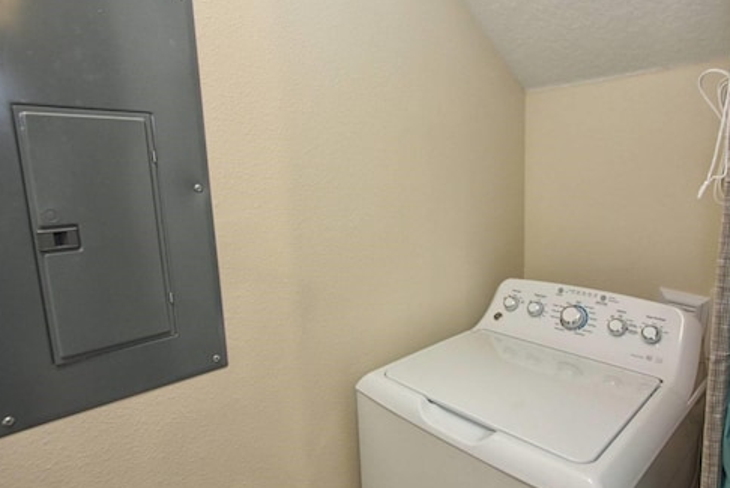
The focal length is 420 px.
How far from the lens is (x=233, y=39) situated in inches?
32.1

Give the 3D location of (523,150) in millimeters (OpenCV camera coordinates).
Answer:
(561, -324, 1446)

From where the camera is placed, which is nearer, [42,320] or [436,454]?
[42,320]

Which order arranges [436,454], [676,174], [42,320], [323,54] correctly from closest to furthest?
[42,320] → [436,454] → [323,54] → [676,174]

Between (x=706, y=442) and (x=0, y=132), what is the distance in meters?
1.26

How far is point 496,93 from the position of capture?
4.34 feet

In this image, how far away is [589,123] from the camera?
1271 millimetres

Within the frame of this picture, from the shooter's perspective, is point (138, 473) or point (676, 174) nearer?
point (138, 473)

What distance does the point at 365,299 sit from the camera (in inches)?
40.8

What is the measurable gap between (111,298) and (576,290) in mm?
1048

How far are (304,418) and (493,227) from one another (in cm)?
83

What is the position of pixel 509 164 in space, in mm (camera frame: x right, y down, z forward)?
(496, -267, 1398)

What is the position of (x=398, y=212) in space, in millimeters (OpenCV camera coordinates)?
(92, -79, 1087)

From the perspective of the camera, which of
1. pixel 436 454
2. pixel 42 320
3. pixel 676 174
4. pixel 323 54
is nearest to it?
pixel 42 320

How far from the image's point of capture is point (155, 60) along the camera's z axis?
0.74 meters

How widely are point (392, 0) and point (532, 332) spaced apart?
0.92 metres

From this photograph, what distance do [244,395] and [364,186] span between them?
20.9 inches

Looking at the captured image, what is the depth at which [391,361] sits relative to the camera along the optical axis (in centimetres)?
110

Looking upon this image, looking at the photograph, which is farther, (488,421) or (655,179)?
(655,179)

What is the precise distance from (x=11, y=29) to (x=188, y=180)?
11.4 inches

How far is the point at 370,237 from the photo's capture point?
3.40 ft

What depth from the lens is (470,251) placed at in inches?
50.8

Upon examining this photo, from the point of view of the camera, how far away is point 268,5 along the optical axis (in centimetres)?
85
